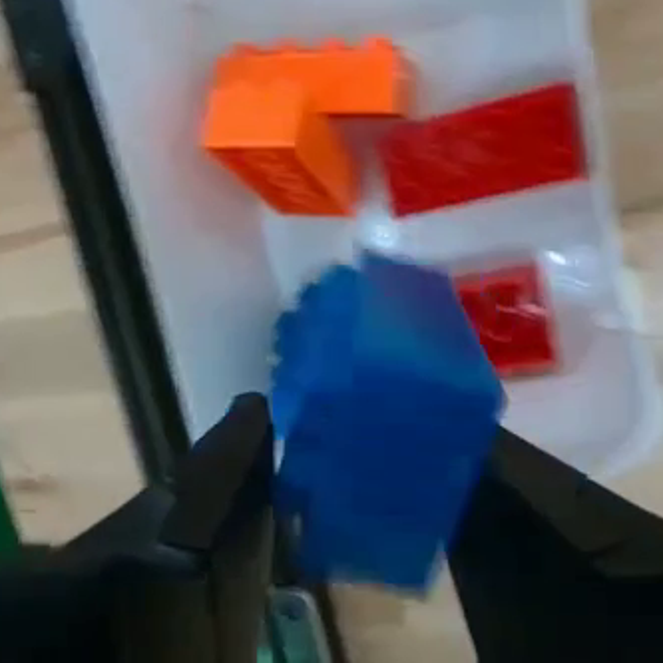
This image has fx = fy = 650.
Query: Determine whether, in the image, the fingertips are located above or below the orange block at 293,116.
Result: In the image, the fingertips are below the orange block at 293,116.
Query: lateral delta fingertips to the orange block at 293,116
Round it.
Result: Left: 1 centimeter.
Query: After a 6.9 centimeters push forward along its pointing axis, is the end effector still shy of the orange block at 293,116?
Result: Yes.
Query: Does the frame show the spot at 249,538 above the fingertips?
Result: No.
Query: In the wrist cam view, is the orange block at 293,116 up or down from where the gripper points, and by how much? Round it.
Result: Up: 4 centimeters.
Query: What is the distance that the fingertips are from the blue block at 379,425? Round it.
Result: 3 centimeters.
